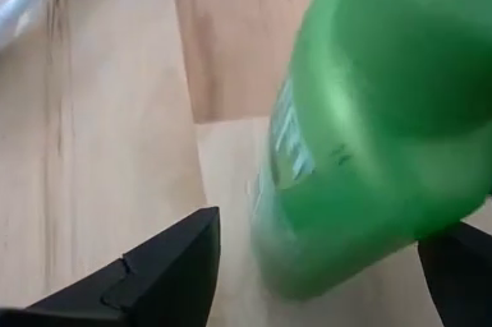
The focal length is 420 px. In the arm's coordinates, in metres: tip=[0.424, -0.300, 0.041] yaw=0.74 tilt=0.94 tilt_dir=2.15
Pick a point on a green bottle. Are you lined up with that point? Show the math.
Green bottle: at (409, 120)
Spot straight below the gripper: (321, 234)
Error right in the image ≈ -0.007 m (measured parallel to the ground, though from here the point appears right of the landing spot)
Error up in the image ≈ -0.011 m (measured parallel to the ground, though from here the point appears above the landing spot)
Image right, in the arm's axes = (cos(yaw), sin(yaw)) = (cos(0.74), sin(0.74)) = (0.738, 0.674)
Image up, in the arm's axes = (-sin(yaw), cos(yaw)) = (-0.674, 0.738)
Move = error right × image right + error up × image up = -0.007 × (0.738, 0.674) + (-0.011) × (-0.674, 0.738) = (0.002, -0.013) m
New position = tip + move = (0.424, -0.300) + (0.002, -0.013) = (0.426, -0.313) m
Distance to move = √(0.002² + (-0.013)²) = 0.013 m
Lined up (within 0.02 m)? 0.013 < 0.02, so yes
